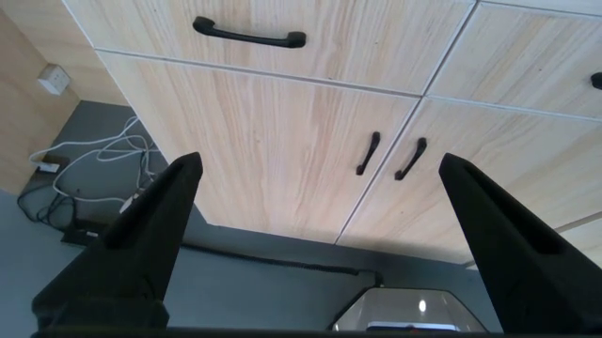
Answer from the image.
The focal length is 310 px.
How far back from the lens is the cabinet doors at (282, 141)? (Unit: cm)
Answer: 53.0 cm
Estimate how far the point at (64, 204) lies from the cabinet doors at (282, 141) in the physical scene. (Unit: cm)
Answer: 93.7 cm
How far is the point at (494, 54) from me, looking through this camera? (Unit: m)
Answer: 0.331 m
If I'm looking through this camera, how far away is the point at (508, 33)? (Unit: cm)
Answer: 30.8 cm
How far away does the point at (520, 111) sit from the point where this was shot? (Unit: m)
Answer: 0.398 m
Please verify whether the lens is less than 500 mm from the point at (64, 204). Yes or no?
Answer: No
